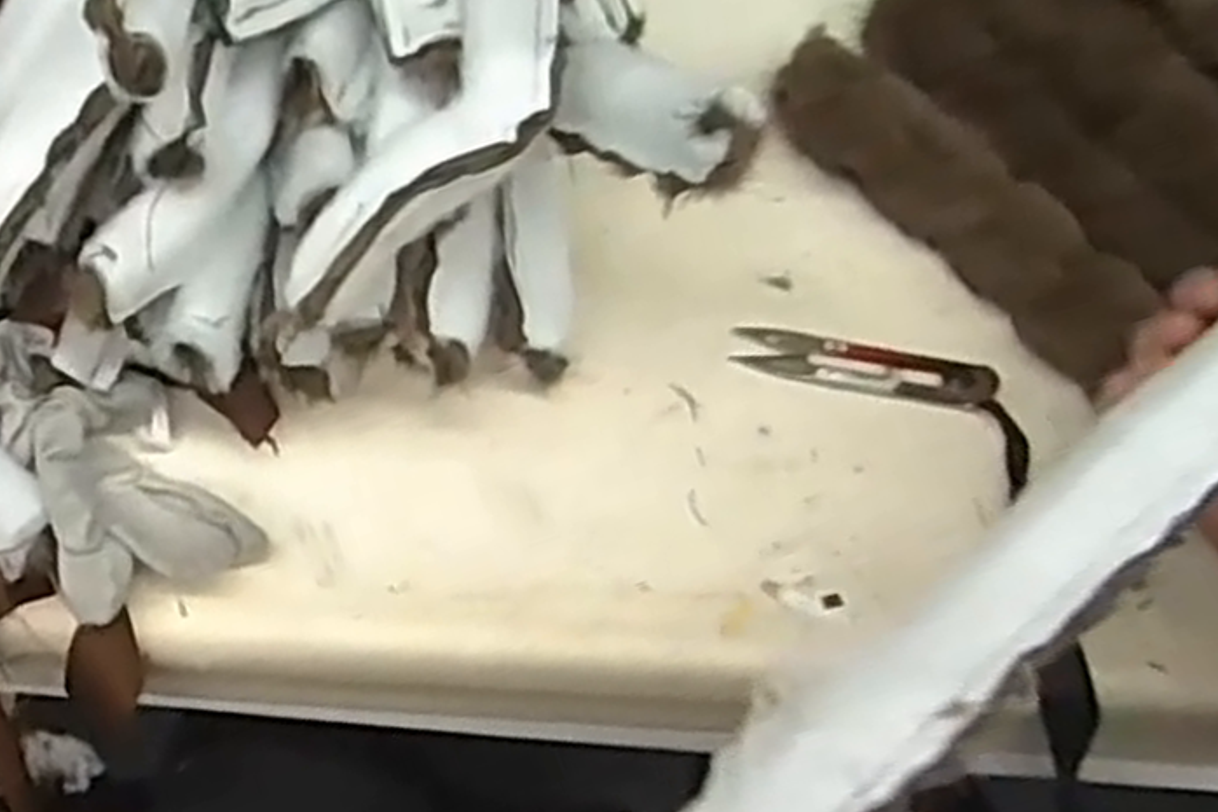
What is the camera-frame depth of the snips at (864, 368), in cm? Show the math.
Edge pixels: (732, 345), (998, 394)
Physical size across the line of sight ≈ 10.6 cm
Size in the image = √((998 − 732)² + (394 − 345)²) = 270 px
Focal length ≈ 1320 px
Distance = focal length × physical size / size in the image = 1320 × 10.6 / 270 = 51.8 cm
